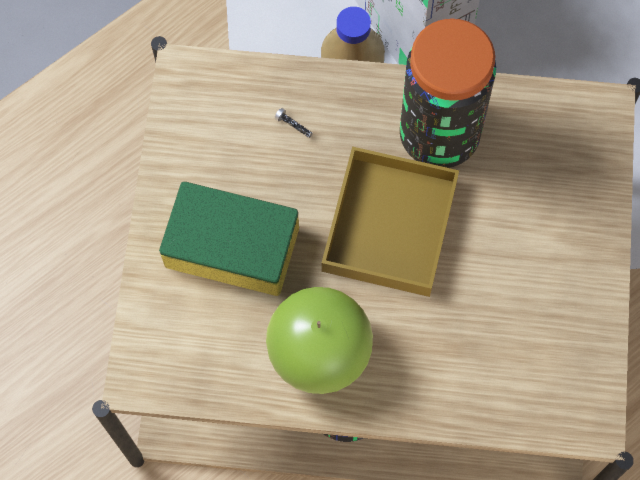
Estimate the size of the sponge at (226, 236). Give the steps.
Actual size ~ 9.9 cm
Opposite edges: (168, 222), (291, 253)
Size in the image = sqrt((291 - 168)**2 + (253 - 222)**2) = 127 px
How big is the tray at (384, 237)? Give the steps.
Actual size ~ 10.6 cm
Opposite edges: (374, 283), (404, 158)
Size in the image = sqrt((404 - 374)**2 + (283 - 158)**2) = 129 px
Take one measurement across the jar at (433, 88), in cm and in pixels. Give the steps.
Actual size ~ 6.5 cm
Opposite edges: (404, 82), (488, 101)
Size in the image = sqrt((488 - 404)**2 + (101 - 82)**2) = 86 px
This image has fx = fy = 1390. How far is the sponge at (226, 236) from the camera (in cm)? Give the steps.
Depth = focal length * actual size / size in the image = 1390 * 9.9 / 127 = 108.4 cm
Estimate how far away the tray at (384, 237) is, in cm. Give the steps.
Depth = focal length * actual size / size in the image = 1390 * 10.6 / 129 = 114.2 cm
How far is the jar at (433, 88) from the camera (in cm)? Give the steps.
Depth = focal length * actual size / size in the image = 1390 * 6.5 / 86 = 105.1 cm
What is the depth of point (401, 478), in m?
1.250
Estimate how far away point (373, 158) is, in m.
1.128
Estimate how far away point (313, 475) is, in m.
1.252
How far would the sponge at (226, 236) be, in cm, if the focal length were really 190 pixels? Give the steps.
Depth = focal length * actual size / size in the image = 190 * 9.9 / 127 = 14.8 cm
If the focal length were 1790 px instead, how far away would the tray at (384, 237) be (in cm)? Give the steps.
Depth = focal length * actual size / size in the image = 1790 * 10.6 / 129 = 147.1 cm
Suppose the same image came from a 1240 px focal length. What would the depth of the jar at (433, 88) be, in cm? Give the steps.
Depth = focal length * actual size / size in the image = 1240 * 6.5 / 86 = 93.7 cm
